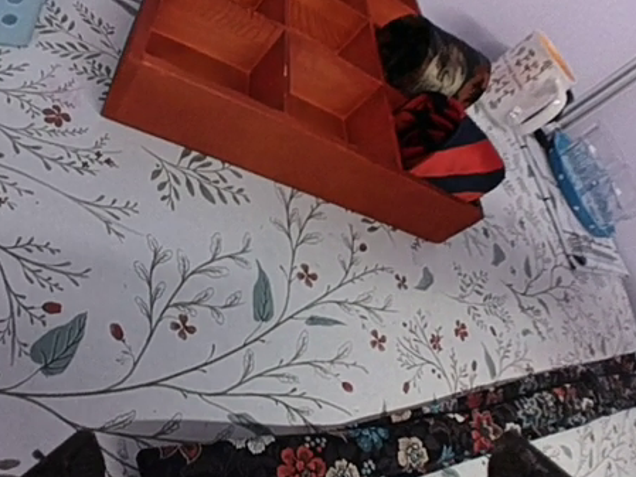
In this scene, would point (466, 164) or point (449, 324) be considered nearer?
point (466, 164)

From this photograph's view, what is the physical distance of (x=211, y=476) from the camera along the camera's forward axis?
0.176 m

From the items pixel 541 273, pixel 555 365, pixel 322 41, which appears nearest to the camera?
pixel 322 41

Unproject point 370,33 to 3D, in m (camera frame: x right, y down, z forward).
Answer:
(0.044, -0.168, 0.371)

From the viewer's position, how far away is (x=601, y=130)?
64.4 centimetres

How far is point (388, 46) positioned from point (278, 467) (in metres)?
0.317

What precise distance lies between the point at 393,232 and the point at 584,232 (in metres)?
0.458

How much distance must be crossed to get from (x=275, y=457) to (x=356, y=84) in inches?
10.09

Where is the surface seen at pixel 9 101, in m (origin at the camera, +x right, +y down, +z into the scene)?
(-0.158, -0.069, 0.205)

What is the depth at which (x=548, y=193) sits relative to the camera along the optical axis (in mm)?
610

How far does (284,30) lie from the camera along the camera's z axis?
0.294 meters

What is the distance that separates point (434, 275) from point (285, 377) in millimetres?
165

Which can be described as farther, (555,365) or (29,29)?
(555,365)

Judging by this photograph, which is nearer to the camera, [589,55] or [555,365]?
[555,365]

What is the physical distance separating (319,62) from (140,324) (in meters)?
0.214

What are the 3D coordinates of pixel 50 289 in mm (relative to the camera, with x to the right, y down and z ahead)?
(-115, 23, 186)

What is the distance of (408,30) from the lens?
0.348 metres

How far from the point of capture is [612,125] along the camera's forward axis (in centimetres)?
82.5

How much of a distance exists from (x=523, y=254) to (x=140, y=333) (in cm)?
40.8

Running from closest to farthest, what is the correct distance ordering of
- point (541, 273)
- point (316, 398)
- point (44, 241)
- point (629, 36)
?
point (44, 241) < point (316, 398) < point (541, 273) < point (629, 36)

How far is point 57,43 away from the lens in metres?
0.237

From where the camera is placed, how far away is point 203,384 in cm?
21.5

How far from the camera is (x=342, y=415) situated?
0.838 ft
